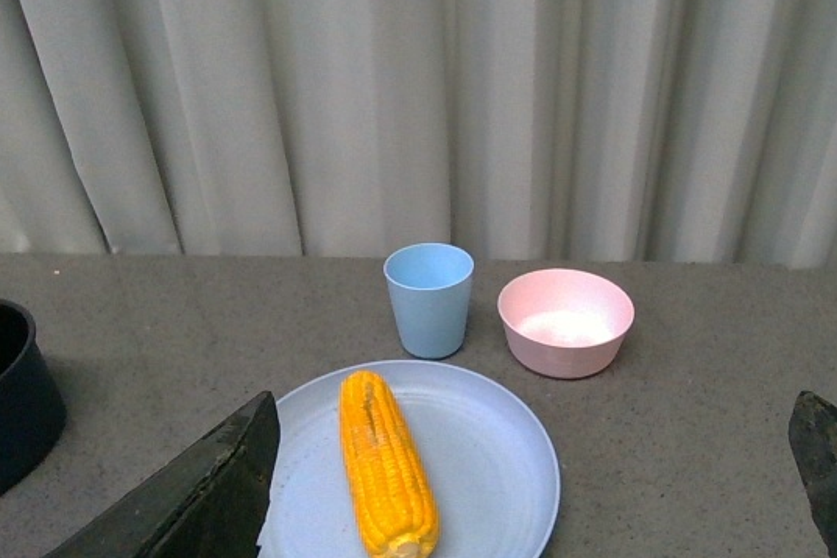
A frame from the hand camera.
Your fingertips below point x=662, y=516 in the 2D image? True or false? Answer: False.
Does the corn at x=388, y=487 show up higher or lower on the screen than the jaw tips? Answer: Lower.
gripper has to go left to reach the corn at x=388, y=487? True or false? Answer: True.
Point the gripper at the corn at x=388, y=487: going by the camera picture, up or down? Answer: Down.
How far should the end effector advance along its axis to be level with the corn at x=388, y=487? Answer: Approx. 18.0cm.
